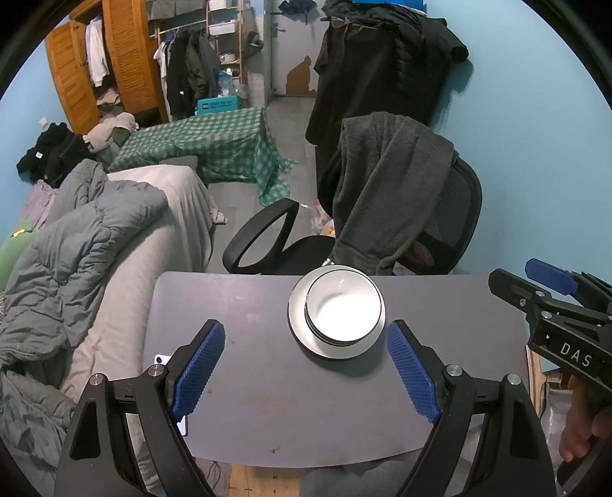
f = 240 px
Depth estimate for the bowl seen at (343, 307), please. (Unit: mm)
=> 305 millimeters, roughly.
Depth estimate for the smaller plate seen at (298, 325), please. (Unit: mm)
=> 345 millimeters, roughly.
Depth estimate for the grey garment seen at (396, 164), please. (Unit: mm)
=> 456 millimeters, roughly.
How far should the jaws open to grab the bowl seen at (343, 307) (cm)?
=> Roughly 10.3 centimeters.
